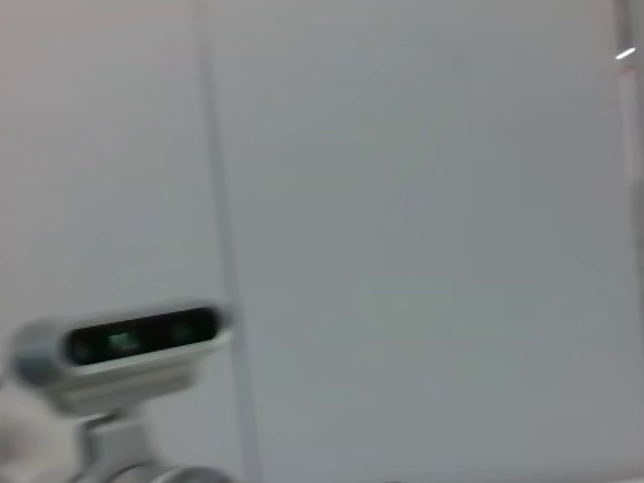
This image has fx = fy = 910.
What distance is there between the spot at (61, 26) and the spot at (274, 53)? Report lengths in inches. 7.2 inches.
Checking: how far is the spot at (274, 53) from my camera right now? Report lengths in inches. 33.2 inches.
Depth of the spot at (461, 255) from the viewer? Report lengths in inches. 34.6 inches.
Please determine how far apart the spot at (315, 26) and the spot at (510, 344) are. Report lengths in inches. 14.0 inches.
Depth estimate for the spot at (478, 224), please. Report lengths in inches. 34.6 inches.
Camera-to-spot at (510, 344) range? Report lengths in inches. 35.0 inches.
